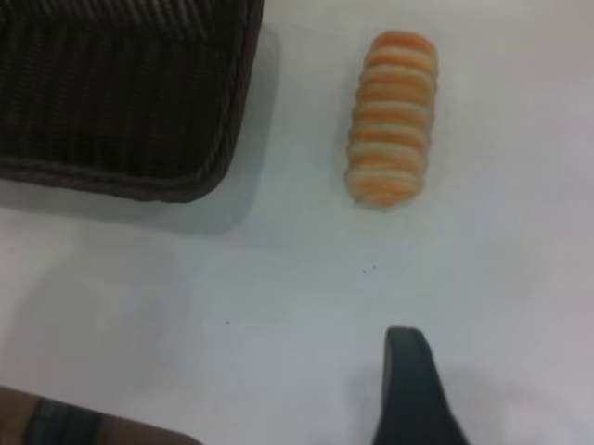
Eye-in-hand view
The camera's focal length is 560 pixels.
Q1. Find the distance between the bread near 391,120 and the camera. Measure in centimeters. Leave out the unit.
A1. 42.9

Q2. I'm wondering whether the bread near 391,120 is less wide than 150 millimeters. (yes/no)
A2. Yes

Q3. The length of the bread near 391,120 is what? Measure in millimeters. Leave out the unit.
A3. 144

